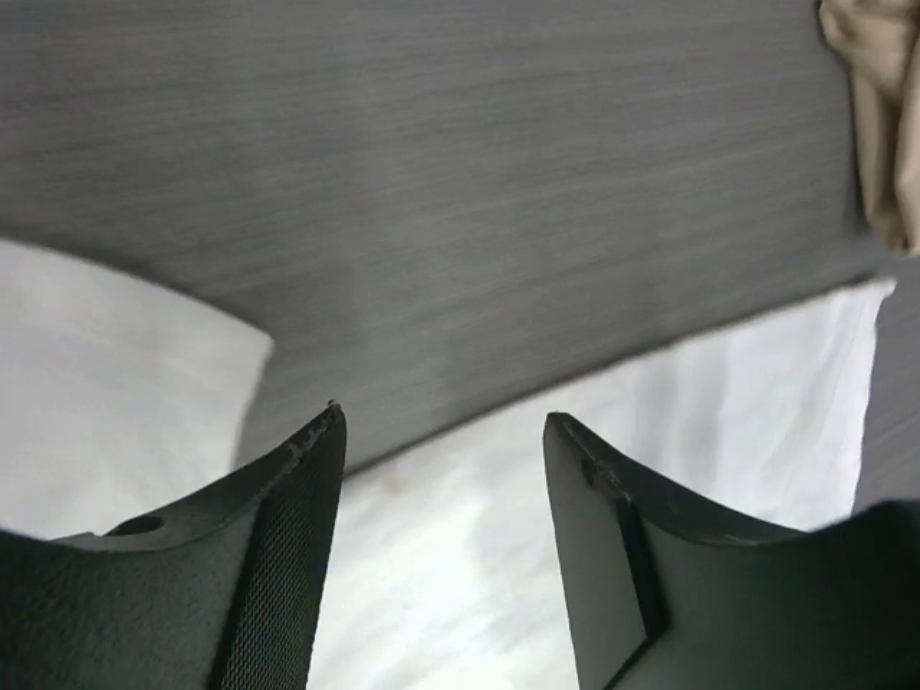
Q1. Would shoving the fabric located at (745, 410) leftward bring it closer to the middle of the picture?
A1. Yes

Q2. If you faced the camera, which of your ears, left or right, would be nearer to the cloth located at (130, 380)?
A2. Right

